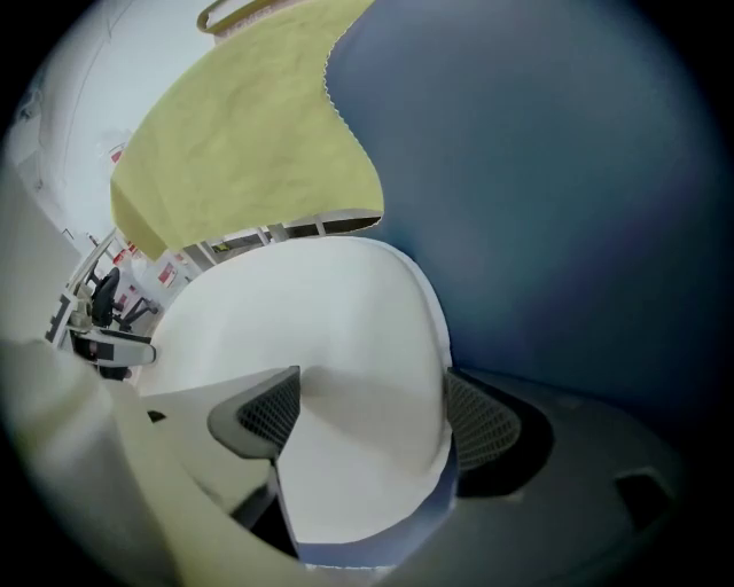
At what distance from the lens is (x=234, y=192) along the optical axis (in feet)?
0.85

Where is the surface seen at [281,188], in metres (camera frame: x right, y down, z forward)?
(-0.153, -0.181, 0.266)

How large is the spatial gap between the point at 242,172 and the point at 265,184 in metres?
0.05

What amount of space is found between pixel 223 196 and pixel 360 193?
10.97 inches

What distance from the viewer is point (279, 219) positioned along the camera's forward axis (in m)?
0.32

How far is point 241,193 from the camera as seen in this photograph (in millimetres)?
264

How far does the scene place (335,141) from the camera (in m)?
0.21

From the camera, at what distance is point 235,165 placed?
219mm

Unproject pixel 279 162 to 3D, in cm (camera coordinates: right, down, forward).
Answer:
(-14.3, -20.7, 22.6)

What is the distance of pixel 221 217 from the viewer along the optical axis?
30.2 centimetres

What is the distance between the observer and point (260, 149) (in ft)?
0.67

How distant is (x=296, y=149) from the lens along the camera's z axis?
21.2 centimetres

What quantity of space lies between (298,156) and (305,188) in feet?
0.19

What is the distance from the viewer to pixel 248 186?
0.25 meters

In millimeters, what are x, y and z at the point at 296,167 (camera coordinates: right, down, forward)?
(-115, -199, 237)

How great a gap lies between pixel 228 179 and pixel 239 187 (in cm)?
2.6
